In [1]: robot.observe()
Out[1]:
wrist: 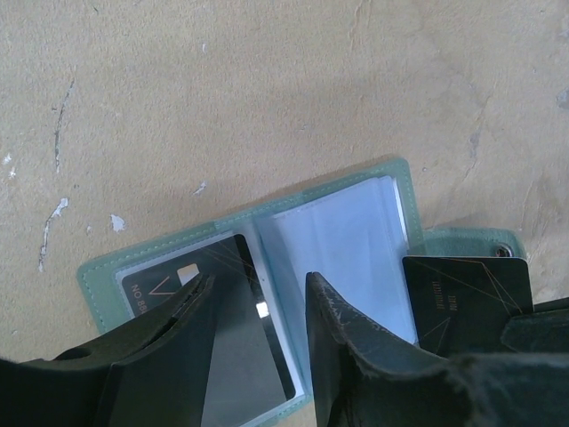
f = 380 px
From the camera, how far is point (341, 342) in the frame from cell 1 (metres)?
0.08
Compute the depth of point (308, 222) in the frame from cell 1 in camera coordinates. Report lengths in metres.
0.17
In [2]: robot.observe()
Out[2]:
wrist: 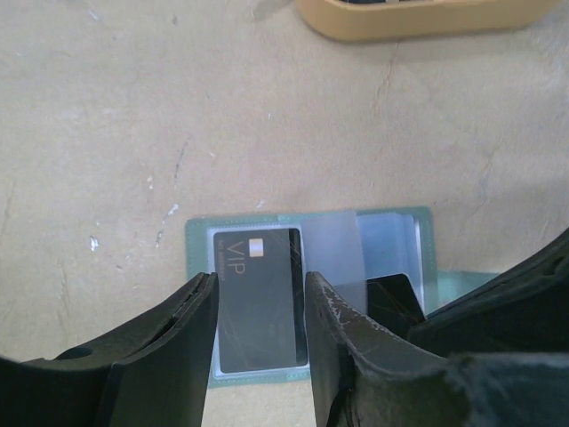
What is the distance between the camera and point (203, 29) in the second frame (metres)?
0.25
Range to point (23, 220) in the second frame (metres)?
0.24
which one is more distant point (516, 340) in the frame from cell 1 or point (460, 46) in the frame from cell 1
point (460, 46) in the frame from cell 1
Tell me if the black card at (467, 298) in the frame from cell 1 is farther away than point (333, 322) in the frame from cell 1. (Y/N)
Y.
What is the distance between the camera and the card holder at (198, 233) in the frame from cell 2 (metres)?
0.24
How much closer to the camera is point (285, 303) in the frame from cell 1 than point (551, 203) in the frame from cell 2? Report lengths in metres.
0.09
